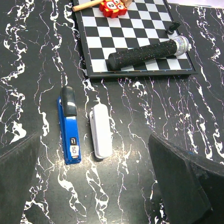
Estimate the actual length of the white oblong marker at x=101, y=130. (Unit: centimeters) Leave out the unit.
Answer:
10.7
